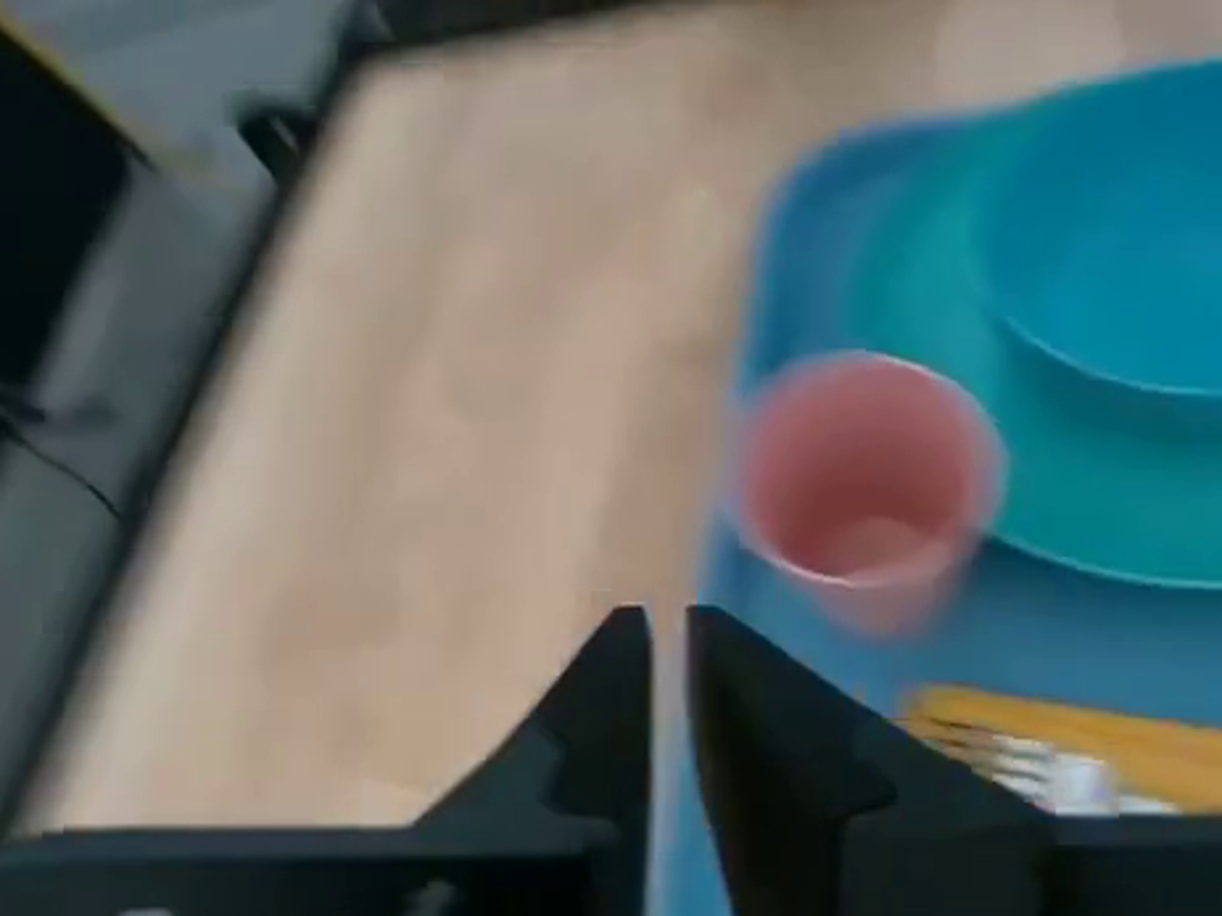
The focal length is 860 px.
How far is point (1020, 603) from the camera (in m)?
0.331
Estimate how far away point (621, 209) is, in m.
0.499
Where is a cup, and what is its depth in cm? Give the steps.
Position in the image: (872, 450)
Endpoints: (748, 422), (974, 543)
Span in the image = sqrt((974 - 748)^2 + (543 - 422)^2) = 256 px
Physical span ≈ 8.3 cm
Distance = focal length * physical span / span in the image = 860 * 8.3 / 256 = 27.9 cm
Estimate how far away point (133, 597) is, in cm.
52.2
